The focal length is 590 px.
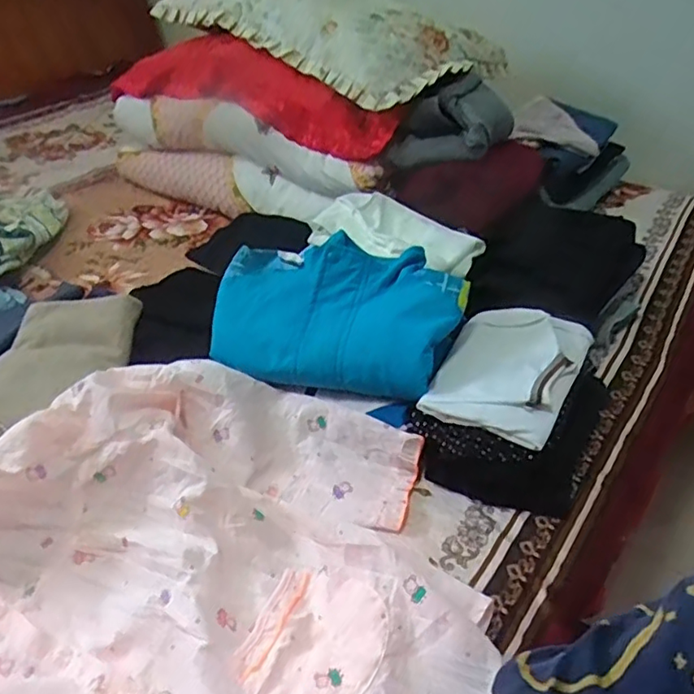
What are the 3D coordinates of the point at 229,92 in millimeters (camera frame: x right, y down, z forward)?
(-223, -485, 1119)

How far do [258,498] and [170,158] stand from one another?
0.887 metres

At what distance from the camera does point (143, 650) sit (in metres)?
0.518

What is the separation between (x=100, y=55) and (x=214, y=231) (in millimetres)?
1247

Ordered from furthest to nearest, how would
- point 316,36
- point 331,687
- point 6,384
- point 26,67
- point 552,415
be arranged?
point 26,67, point 316,36, point 6,384, point 552,415, point 331,687

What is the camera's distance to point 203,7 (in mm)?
1174

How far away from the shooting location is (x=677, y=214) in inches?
45.28

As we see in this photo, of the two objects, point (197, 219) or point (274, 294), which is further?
point (197, 219)

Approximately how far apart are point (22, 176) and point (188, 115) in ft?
1.864

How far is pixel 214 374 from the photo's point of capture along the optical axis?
0.711 m

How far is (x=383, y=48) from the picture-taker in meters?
1.036

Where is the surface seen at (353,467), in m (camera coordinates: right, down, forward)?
(0.007, 0.136, 0.662)

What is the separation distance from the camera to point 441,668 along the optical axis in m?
0.495

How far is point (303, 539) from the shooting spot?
23.75 inches

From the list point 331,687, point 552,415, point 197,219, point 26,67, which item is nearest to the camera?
point 331,687

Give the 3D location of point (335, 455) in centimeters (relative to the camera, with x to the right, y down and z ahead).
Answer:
(-1.4, 12.5, 67.8)

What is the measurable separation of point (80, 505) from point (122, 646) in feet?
0.540

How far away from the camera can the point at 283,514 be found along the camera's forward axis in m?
0.613

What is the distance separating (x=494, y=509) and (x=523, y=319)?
0.250m

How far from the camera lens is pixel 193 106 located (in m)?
1.161

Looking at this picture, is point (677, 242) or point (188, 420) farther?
point (677, 242)

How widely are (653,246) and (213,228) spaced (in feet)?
2.745

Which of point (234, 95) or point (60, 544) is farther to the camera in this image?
point (234, 95)
